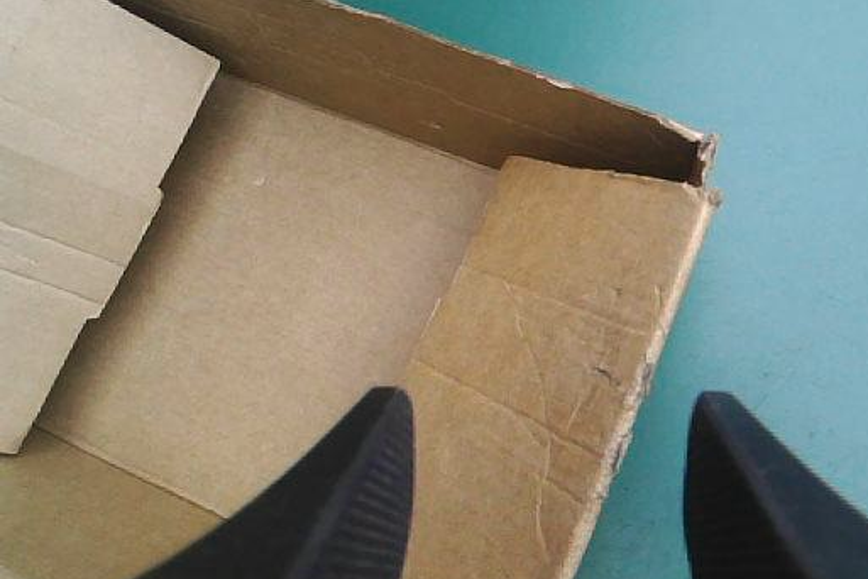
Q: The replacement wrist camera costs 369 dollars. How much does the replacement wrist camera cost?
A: The replacement wrist camera costs 369 dollars.
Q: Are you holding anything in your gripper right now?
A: No, my gripper is open with nothing held between its fingers.
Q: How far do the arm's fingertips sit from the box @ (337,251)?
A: approx. 24 cm
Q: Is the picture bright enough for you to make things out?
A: Yes, the scene is well lit and things are easy to make out, though the image is a little soft and grainy.
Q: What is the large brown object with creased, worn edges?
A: It is an open cardboard box.
